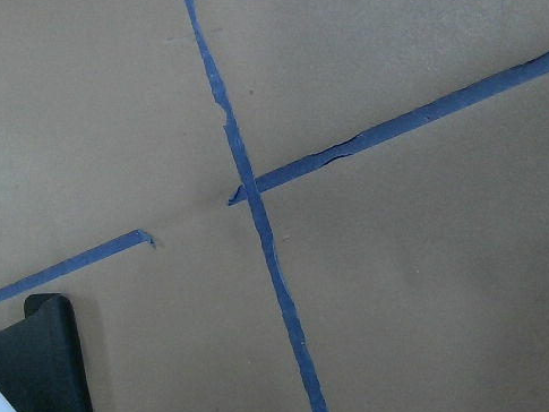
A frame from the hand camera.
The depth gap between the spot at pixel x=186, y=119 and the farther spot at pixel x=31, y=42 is 5.7 cm.
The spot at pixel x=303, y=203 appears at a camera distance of 31.6 cm.
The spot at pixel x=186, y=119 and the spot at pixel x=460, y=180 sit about 17.8 cm from each other.
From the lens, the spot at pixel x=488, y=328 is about 27.5 cm away.
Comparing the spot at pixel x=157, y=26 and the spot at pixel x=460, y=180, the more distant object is the spot at pixel x=157, y=26.
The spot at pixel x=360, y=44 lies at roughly 30.5 cm from the camera.
